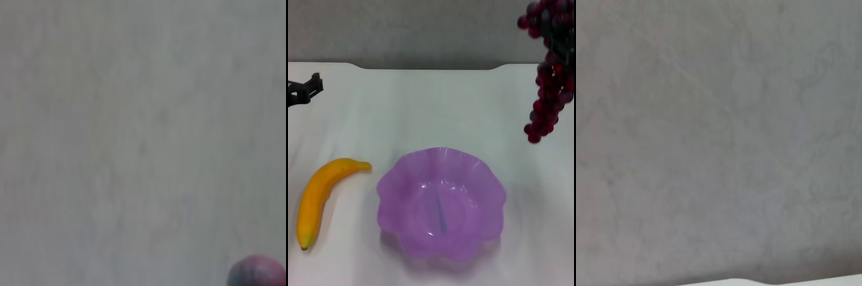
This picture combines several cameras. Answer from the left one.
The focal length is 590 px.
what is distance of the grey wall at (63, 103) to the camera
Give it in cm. 68.5
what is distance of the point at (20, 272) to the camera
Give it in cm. 73.6
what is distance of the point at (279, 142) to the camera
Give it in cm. 55.8
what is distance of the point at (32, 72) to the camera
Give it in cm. 70.5
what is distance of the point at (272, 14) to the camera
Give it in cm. 55.5
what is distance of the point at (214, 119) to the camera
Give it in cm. 59.0
